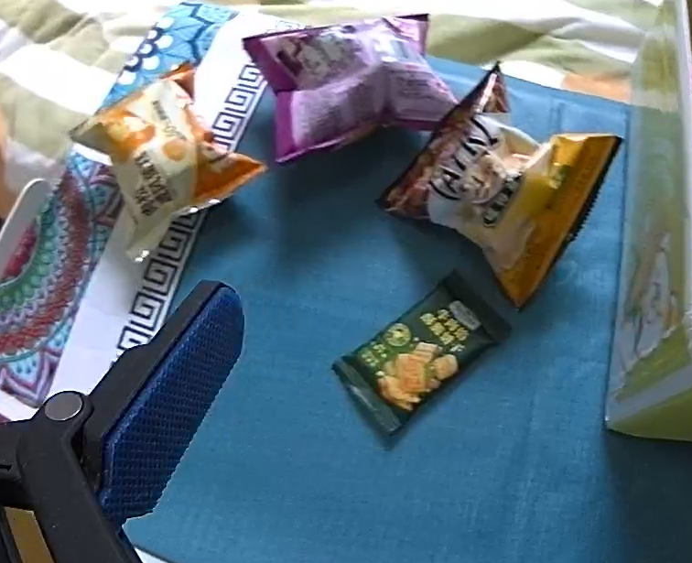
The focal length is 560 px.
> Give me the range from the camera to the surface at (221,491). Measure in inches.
12.5 inches.
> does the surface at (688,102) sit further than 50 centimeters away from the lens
Nope.
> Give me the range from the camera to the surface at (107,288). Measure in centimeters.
36.9 centimeters.
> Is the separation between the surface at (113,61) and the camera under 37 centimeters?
Nope.
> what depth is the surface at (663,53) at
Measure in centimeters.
30.1 centimeters.
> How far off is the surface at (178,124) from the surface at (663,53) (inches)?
12.9 inches.
